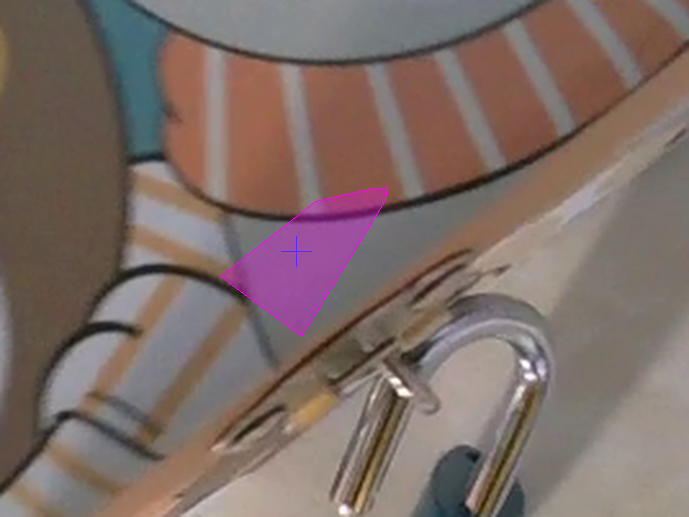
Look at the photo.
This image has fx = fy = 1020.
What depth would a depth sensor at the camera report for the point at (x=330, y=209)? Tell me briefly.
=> 0.062 m, roughly.
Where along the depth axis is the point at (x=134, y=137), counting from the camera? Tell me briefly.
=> About 0.064 m.
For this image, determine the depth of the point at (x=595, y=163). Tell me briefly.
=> About 0.061 m from the camera.
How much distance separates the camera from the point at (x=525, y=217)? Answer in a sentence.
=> I'd say 0.061 m.
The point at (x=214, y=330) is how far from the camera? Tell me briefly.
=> Depth: 0.062 m.
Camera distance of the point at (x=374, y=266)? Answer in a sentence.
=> It's 0.061 m away.
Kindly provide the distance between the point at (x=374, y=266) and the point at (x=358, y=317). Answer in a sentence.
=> They're about 0.003 m apart.
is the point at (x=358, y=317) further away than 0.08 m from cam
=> no
